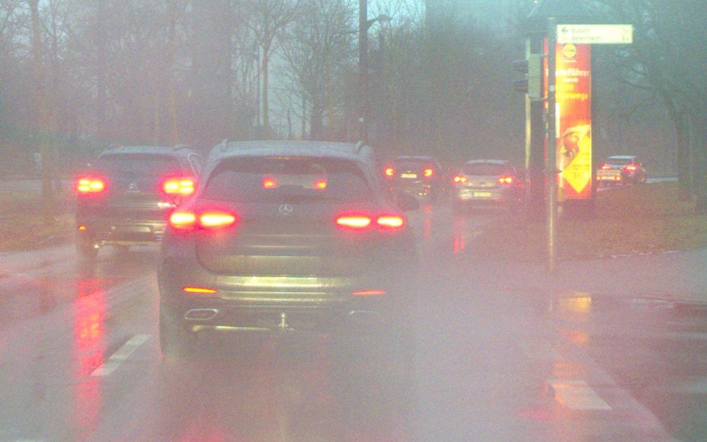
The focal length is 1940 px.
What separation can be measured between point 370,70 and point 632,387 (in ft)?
45.7

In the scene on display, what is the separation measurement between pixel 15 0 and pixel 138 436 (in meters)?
18.8

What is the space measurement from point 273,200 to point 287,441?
63.0 inches

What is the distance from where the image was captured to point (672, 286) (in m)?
26.0

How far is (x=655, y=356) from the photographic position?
26.0 m

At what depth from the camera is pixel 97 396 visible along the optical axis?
13.0 m

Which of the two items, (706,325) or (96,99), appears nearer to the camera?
(96,99)

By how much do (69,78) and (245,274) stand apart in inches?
721

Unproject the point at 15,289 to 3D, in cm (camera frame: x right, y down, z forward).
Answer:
(-223, 45, 1281)

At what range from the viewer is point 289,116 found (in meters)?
13.1

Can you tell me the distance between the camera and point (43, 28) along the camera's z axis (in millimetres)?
30855

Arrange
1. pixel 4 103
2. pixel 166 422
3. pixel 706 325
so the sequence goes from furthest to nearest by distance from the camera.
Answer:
pixel 4 103 → pixel 706 325 → pixel 166 422

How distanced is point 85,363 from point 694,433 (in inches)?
564

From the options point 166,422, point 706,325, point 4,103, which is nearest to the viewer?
point 166,422

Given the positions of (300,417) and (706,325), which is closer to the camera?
(300,417)

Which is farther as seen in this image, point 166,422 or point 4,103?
point 4,103

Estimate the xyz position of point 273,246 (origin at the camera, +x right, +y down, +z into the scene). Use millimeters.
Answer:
(-542, 172, 13082)

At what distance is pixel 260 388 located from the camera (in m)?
13.0

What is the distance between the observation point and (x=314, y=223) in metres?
13.1

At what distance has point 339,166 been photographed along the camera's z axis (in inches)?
514

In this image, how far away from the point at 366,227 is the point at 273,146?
0.83 m

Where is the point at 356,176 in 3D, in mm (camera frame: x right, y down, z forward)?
(23, -295, 13109)

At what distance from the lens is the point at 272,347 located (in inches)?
514
